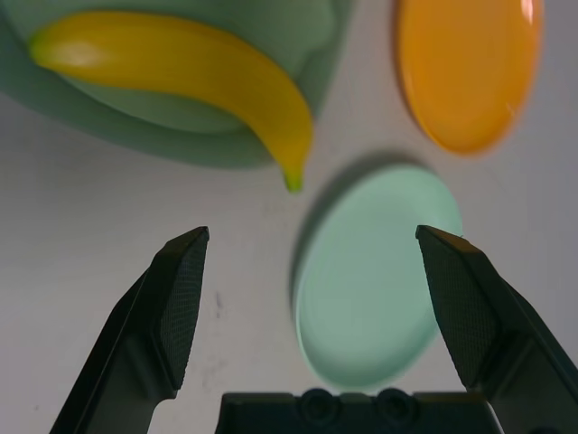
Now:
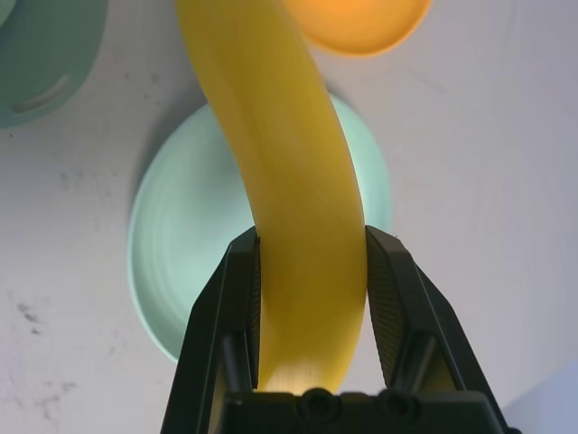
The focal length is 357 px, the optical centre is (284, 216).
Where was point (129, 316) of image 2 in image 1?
[275, 321]
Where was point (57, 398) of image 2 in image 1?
[214, 370]
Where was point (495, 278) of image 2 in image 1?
hidden
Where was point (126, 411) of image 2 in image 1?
hidden
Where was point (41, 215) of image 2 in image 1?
[253, 232]
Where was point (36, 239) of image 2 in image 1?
[244, 248]
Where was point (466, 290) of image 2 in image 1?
hidden
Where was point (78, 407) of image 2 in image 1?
[221, 383]
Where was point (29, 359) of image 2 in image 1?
[208, 335]
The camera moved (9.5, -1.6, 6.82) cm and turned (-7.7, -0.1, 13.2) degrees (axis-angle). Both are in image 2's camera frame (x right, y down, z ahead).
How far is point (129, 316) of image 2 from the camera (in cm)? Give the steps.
Match in image 1: (275, 321)
Lens distortion: small
Without the rotation = (275, 321) rotated by (7.7, 0.1, -13.2) degrees = (294, 270)
Parallax in x = 294 - 129 = 165 px
Pixels from centre = 294 - 284 = 10 px
Depth = (focal length · move right - pixels from centre · move ahead) / parallax = (357 · 9.5 - 10 · 6.82) / 165 = (3391.5 - 68.2) / 165 = 3323.3 / 165 = 20.1 cm
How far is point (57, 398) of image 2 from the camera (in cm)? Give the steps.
Match in image 1: (214, 370)
Lens distortion: small
Without the rotation = (214, 370) rotated by (7.7, 0.1, -13.2) degrees = (248, 327)
Parallax in x = 248 - 57 = 191 px
Pixels from centre = 248 - 284 = -36 px
Depth = (focal length · move right - pixels from centre · move ahead) / parallax = (357 · 9.5 - (-36) · 6.82) / 191 = (3391.5 - (-245.52)) / 191 = 3637.02 / 191 = 19.0 cm
